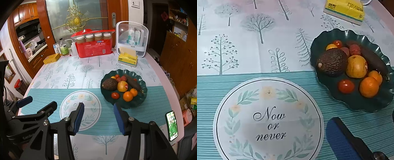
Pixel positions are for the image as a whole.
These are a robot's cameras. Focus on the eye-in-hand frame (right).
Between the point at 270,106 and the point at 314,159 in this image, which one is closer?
the point at 314,159

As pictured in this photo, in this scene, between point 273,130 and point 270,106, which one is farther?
point 270,106

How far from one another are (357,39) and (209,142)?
0.433m

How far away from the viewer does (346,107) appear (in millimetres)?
351

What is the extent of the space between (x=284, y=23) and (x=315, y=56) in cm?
15.0

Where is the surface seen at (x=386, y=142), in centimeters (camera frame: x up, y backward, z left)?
(-13.4, -32.4, -20.7)

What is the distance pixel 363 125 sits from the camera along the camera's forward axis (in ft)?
1.102

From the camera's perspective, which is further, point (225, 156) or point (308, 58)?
point (308, 58)

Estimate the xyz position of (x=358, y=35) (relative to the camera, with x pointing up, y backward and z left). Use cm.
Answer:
(12.1, -45.8, -18.4)

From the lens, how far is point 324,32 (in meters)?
0.430

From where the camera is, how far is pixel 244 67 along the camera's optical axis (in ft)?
1.165

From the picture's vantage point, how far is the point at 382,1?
2.013 metres

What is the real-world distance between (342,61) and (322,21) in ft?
0.682

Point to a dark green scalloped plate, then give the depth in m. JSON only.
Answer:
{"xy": [381, 102], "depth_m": 0.353}

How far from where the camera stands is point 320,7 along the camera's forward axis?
1.793 feet

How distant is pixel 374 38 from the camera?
1.695 feet

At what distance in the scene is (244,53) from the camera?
14.84 inches

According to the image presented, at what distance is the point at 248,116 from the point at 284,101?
0.245 feet
